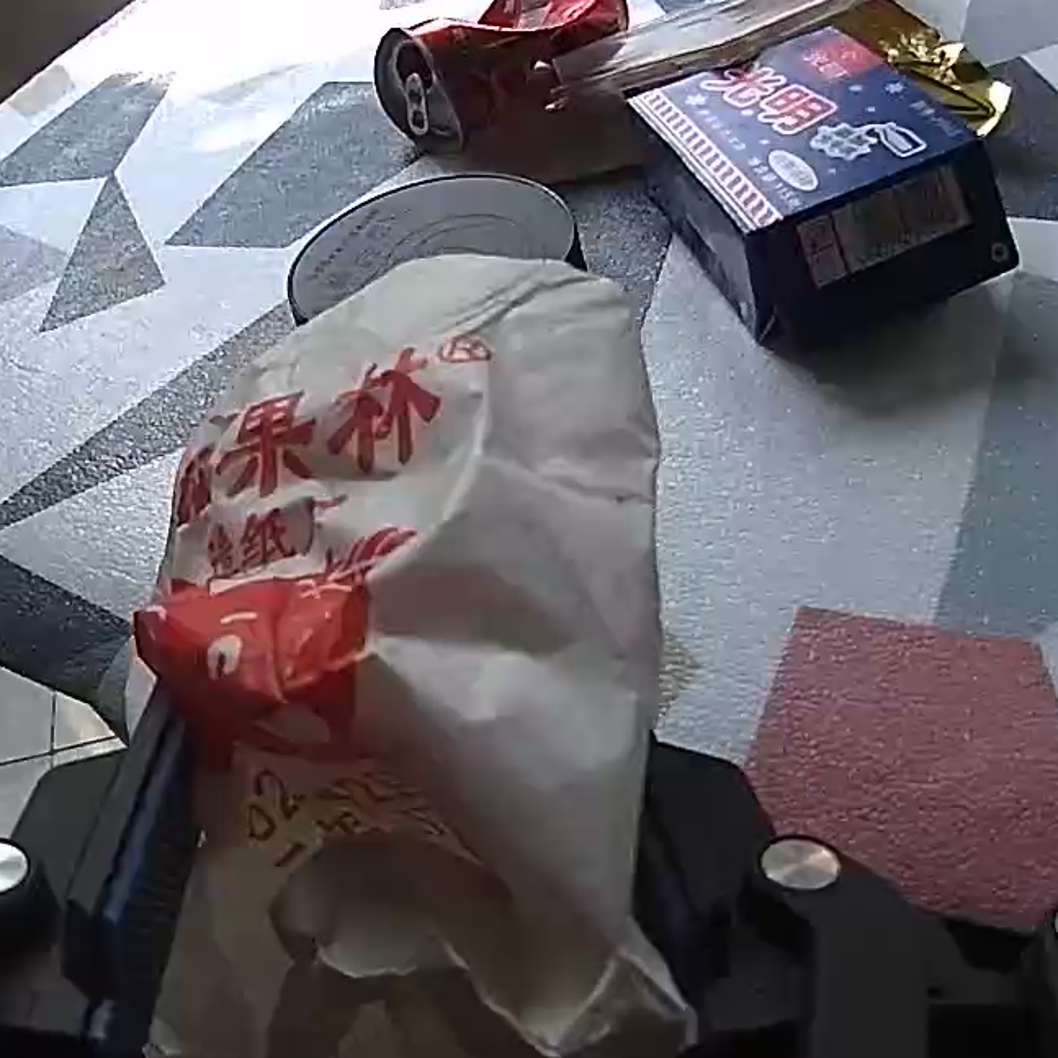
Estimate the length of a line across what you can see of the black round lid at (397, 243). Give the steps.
Actual size ≈ 9.1 cm
Edges: (292, 266), (568, 207)
Apparent size = sqrt((568 - 292)^2 + (266 - 207)^2) = 282 px
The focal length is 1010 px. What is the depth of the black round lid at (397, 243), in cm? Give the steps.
Distance from the camera = focal length * actual size / apparent size = 1010 * 9.1 / 282 = 32.6 cm
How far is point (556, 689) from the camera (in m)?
0.084
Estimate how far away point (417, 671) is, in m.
0.084
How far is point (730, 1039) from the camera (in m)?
0.061
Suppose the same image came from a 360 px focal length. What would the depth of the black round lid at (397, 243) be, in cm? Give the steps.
Distance from the camera = focal length * actual size / apparent size = 360 * 9.1 / 282 = 11.6 cm
